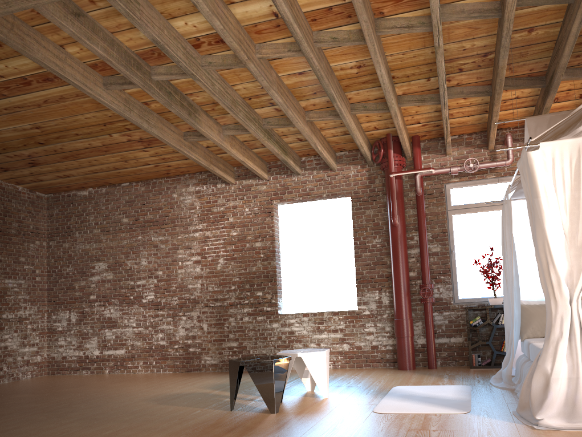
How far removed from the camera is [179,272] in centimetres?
864

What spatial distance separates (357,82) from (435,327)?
11.9ft

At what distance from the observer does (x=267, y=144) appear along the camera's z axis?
688 centimetres

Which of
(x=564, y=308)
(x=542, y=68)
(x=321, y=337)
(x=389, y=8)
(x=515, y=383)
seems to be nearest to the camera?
(x=564, y=308)

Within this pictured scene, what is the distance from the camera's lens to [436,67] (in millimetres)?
5579

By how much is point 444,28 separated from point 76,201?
733cm

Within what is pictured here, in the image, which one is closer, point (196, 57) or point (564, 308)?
point (564, 308)

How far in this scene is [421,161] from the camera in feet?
24.2

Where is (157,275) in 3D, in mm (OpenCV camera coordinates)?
(-2314, 989, 8788)

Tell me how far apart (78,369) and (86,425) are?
16.3ft

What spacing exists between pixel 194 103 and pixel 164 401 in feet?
11.5

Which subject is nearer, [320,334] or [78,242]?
[320,334]

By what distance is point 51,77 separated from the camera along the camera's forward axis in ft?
18.5

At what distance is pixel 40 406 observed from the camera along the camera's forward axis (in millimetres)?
5768

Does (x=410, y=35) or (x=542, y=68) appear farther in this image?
(x=542, y=68)

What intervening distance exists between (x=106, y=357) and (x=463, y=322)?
6097 millimetres

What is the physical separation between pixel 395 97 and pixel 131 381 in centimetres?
556

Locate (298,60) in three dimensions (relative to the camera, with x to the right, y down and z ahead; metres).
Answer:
(0.08, -1.63, 5.40)

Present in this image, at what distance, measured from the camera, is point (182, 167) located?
8540 millimetres

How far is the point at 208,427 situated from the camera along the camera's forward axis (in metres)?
4.13

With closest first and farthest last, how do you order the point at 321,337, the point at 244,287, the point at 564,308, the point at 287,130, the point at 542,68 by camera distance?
the point at 564,308
the point at 542,68
the point at 287,130
the point at 321,337
the point at 244,287

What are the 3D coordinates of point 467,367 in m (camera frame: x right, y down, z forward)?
(2.46, 2.07, 6.76)

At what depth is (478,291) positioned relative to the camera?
280 inches
